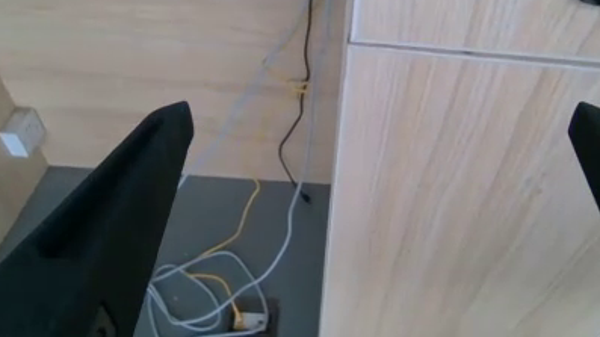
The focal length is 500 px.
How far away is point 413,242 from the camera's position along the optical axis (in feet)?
1.914

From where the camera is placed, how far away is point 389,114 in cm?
43.4

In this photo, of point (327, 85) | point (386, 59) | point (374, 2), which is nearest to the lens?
point (374, 2)

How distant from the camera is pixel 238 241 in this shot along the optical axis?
1.191 meters

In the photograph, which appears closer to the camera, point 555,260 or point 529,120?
point 529,120

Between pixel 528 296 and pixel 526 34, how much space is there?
0.415 metres

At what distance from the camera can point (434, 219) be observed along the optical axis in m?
0.546

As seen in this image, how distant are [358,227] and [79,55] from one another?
2.524 feet

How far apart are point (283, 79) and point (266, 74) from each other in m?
0.035

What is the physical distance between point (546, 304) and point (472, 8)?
47.3 cm

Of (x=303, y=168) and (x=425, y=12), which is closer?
(x=425, y=12)

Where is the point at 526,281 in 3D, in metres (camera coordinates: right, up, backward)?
(0.283, -0.142, -0.622)

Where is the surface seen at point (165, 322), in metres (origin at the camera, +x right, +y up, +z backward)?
(-0.267, -0.314, -1.094)

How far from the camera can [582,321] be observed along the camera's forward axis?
68.2cm

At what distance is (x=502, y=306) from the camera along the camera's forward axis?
674 mm

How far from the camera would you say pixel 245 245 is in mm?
1185

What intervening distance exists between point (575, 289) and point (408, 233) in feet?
0.787

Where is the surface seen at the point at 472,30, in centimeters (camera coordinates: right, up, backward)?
(12.7, 10.0, -36.2)

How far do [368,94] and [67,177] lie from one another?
1091mm

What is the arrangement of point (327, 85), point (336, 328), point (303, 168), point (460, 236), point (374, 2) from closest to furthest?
1. point (374, 2)
2. point (460, 236)
3. point (336, 328)
4. point (327, 85)
5. point (303, 168)

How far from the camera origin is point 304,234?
119.5 cm

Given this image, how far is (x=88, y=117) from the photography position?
1.204 meters
